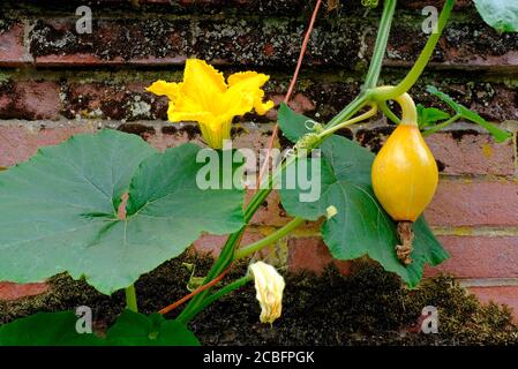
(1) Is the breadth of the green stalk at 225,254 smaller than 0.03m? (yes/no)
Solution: yes
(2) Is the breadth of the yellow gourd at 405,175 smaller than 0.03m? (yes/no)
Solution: no
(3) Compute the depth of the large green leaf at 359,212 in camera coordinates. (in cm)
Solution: 121.4
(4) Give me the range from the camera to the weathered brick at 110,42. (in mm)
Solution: 1360
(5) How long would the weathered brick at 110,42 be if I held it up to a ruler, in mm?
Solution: 219
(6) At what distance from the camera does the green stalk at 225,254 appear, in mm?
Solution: 1222
